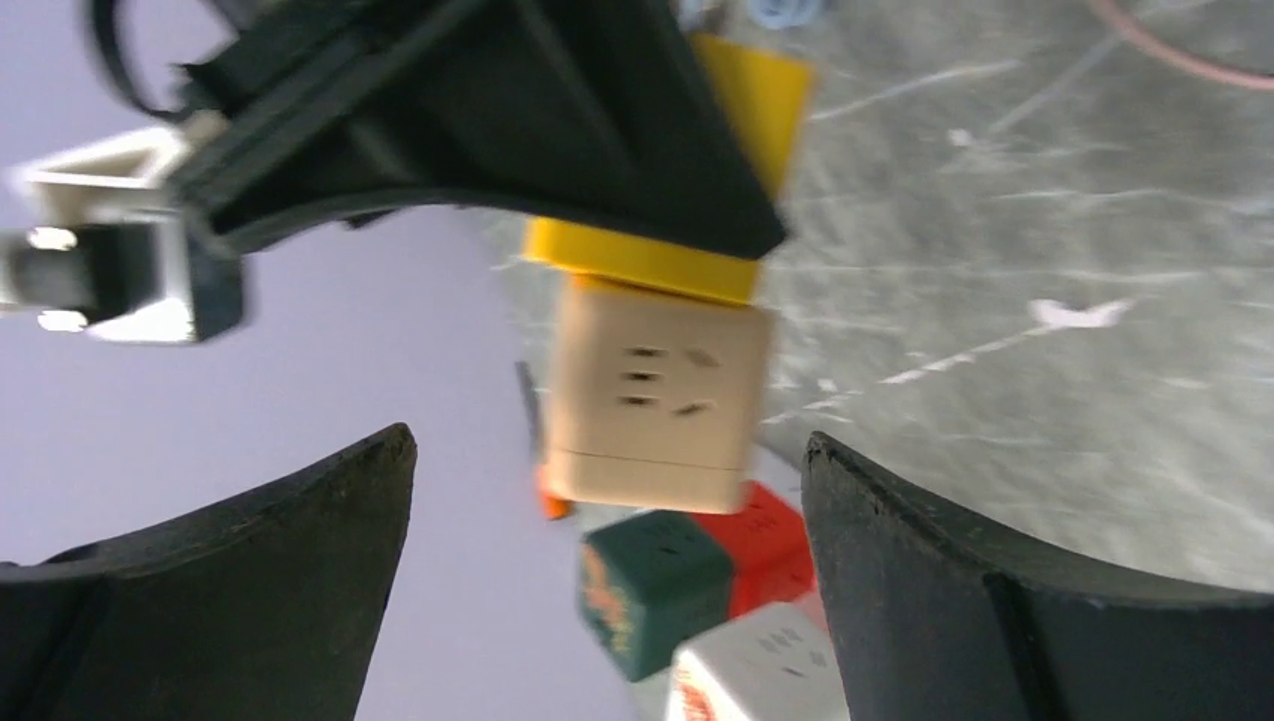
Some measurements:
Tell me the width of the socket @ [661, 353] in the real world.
54 millimetres

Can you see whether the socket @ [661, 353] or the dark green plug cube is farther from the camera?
the dark green plug cube

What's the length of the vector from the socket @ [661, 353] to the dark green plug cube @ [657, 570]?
162 millimetres

